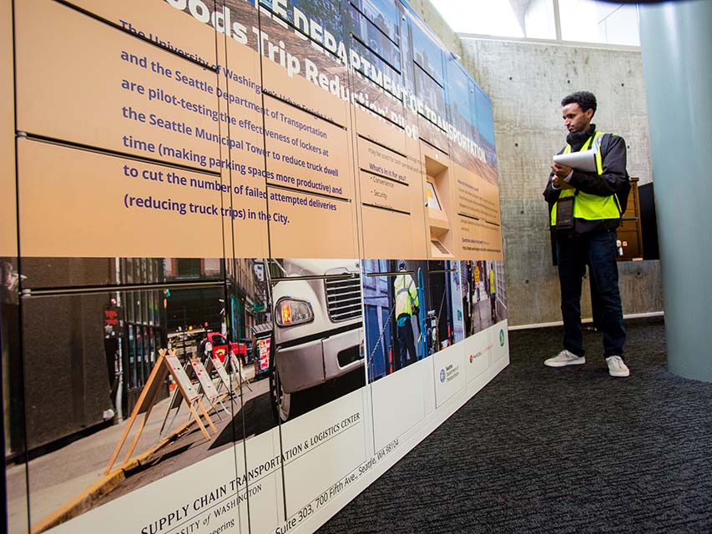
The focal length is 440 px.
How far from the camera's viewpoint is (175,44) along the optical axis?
2.82ft

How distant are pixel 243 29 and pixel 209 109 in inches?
10.0

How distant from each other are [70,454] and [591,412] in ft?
6.54

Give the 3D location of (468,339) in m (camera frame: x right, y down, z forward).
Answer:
(0.59, 0.38, 2.36)

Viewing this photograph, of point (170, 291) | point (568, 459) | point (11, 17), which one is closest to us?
point (11, 17)

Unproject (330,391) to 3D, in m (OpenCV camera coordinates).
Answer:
(-0.07, 0.35, 1.25)

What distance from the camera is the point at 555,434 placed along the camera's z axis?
173cm

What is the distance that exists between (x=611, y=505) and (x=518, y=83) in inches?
180

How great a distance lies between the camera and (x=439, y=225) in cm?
208

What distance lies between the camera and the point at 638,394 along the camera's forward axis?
86.5 inches

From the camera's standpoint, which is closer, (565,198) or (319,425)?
(319,425)

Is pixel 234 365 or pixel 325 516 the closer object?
pixel 234 365

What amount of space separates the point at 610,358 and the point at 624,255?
217 cm

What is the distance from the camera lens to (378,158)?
1.57 m

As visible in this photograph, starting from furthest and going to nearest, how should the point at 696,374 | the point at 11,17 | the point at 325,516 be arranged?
the point at 696,374 > the point at 325,516 > the point at 11,17

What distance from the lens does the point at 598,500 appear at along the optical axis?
1.22 m

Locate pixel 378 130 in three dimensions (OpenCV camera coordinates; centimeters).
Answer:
(8, -49, 159)

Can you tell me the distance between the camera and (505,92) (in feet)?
15.6

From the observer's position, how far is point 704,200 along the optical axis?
236 centimetres

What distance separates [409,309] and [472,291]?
33.6 inches

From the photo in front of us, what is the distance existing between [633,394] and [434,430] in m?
1.10

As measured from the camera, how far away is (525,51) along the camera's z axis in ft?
15.8

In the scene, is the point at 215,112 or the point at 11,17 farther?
the point at 215,112
